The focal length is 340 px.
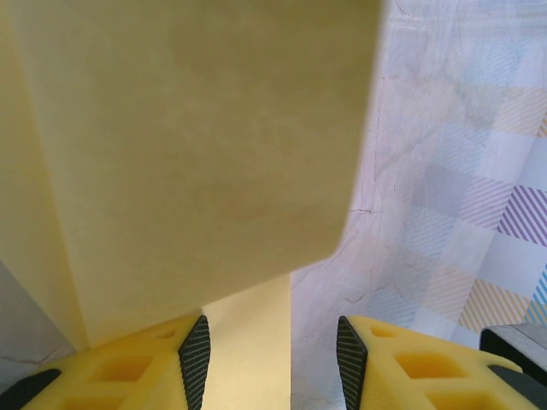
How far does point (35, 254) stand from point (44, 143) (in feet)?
0.064

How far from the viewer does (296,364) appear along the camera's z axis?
0.148 meters

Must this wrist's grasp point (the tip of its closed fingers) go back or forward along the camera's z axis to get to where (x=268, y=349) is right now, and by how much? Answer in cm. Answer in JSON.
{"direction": "forward", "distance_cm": 1.9}

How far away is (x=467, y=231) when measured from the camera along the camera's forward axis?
1.140 ft

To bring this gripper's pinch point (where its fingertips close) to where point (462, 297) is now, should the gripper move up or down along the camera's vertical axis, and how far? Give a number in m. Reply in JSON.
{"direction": "down", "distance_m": 0.100}

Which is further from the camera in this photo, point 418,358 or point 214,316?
point 214,316

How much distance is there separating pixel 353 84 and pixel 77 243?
92 millimetres

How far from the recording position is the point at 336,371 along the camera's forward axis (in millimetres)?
189

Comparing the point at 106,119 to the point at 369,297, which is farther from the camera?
the point at 369,297

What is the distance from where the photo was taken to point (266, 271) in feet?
0.345

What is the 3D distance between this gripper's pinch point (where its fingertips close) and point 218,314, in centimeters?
1.6

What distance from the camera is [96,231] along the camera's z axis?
0.064 meters

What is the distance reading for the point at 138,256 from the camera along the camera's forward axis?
0.072 meters

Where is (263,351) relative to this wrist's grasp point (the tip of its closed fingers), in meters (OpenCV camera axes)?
(-0.002, 0.013, 0.017)

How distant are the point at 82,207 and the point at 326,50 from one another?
75 millimetres

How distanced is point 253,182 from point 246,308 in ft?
0.129

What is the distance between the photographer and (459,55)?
17.5 cm

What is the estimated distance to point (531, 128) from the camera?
1.498ft

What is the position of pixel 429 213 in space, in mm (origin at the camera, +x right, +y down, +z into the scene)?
(108, 5, 224)

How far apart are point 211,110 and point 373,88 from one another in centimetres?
7.4

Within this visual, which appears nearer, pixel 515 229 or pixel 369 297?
pixel 369 297

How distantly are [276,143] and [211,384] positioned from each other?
73 mm

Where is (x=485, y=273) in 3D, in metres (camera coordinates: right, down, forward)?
(0.366, 0.114, 0.562)

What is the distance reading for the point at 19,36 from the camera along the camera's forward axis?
48mm

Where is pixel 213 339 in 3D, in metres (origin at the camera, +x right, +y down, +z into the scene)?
(-0.016, 0.038, 0.096)

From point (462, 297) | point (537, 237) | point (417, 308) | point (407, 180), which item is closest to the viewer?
point (407, 180)

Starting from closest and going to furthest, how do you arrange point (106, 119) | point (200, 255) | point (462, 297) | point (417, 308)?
point (106, 119) < point (200, 255) < point (417, 308) < point (462, 297)
